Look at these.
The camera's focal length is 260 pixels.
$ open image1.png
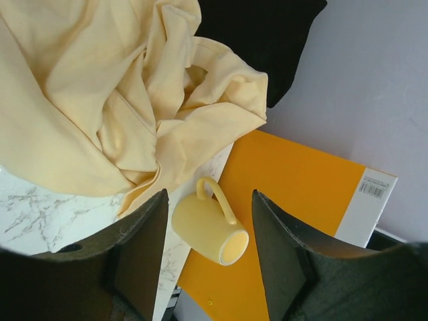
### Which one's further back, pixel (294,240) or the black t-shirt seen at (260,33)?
The black t-shirt seen at (260,33)

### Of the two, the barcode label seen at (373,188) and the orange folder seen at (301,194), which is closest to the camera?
The barcode label

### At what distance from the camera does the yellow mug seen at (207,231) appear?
0.365 m

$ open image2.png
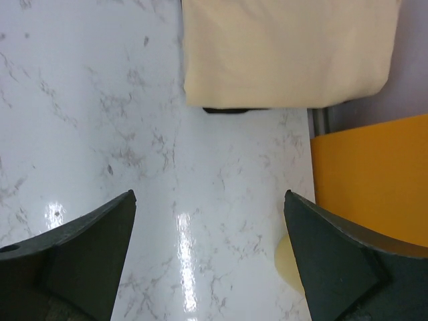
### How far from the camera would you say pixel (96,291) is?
0.098 m

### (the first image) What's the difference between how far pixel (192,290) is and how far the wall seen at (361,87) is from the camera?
0.066 m

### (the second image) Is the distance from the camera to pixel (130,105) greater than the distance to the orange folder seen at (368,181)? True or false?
True

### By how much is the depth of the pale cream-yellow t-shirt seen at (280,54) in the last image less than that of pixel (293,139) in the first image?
0.148 m

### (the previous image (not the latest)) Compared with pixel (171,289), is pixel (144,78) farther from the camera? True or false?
False

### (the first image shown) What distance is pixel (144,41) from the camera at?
0.262 m

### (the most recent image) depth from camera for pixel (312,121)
0.387 m

